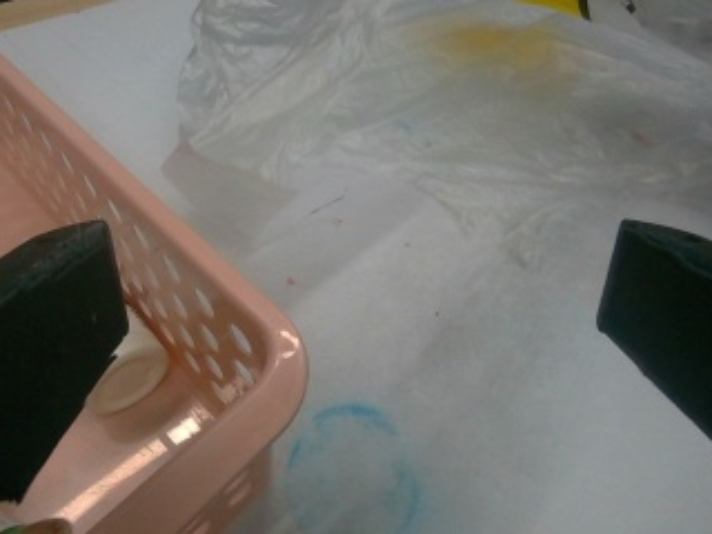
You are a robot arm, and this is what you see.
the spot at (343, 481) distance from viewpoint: 6.5 in.
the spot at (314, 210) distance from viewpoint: 9.6 in.
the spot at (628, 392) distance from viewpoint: 7.7 in.
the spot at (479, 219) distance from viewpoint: 9.9 in.
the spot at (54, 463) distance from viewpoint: 6.1 in.
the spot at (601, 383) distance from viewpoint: 7.7 in.
